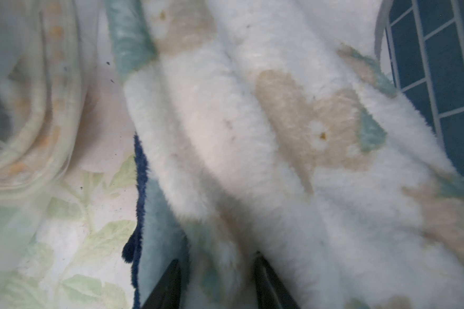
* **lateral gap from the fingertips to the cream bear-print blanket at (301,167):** 49mm right
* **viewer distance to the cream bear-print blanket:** 100mm
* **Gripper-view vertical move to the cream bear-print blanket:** up
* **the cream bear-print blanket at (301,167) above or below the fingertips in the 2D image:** above
